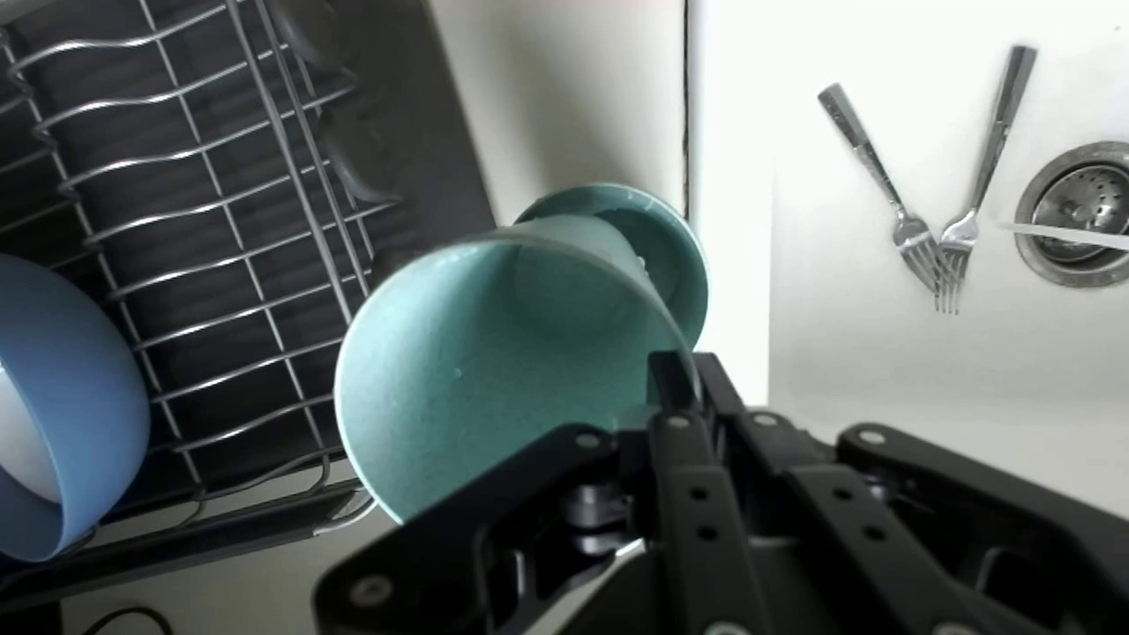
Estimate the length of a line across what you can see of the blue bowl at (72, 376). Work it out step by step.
True size ~ 12.7 cm
Edge pixels: (74, 287), (74, 540)
Apparent size = 540 - 287 = 253 px
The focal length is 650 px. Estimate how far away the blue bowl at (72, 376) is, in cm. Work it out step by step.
Depth = focal length * true size / apparent size = 650 * 12.7 / 253 = 32.6 cm
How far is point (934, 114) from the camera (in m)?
0.503
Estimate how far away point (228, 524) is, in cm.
35.2
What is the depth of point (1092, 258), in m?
0.523
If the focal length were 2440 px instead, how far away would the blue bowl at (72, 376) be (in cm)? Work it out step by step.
Depth = focal length * true size / apparent size = 2440 * 12.7 / 253 = 122.5 cm
